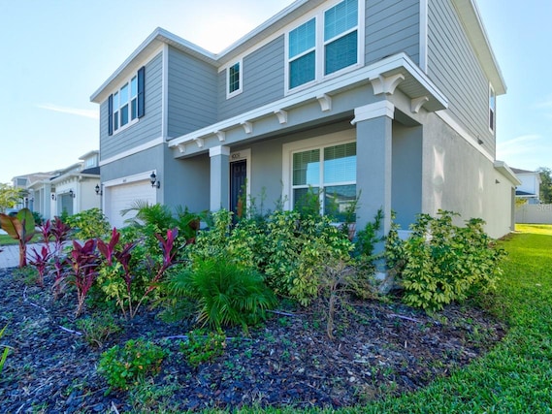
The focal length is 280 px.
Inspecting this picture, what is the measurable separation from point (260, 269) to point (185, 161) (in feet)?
18.1

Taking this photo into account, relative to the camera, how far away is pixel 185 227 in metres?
5.81

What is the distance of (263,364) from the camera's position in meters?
2.42

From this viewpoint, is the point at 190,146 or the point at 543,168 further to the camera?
the point at 543,168

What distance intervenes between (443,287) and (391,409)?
7.64 feet

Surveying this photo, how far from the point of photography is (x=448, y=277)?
12.5 ft

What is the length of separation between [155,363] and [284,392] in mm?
1048

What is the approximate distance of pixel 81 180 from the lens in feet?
44.9

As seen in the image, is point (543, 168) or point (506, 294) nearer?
point (506, 294)

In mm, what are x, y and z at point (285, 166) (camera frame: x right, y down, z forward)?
(242, -1048, 7247)

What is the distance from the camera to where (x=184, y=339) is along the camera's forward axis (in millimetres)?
2784

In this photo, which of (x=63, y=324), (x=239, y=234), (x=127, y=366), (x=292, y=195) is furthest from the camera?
(x=292, y=195)

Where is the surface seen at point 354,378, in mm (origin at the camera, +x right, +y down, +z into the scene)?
(631, 1386, 2278)

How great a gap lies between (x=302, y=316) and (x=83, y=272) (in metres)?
2.71

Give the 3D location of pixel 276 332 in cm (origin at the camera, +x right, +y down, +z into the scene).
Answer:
(1, 134, 301)

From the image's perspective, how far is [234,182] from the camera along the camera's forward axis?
29.2 feet

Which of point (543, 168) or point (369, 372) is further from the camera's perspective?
point (543, 168)

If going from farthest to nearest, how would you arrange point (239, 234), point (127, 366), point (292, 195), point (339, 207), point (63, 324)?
point (292, 195) > point (339, 207) > point (239, 234) > point (63, 324) > point (127, 366)

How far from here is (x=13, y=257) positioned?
7.55 m

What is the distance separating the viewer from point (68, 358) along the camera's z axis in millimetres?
2494

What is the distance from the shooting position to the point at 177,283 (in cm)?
322

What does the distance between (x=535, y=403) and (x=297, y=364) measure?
167cm

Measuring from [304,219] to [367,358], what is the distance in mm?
2105
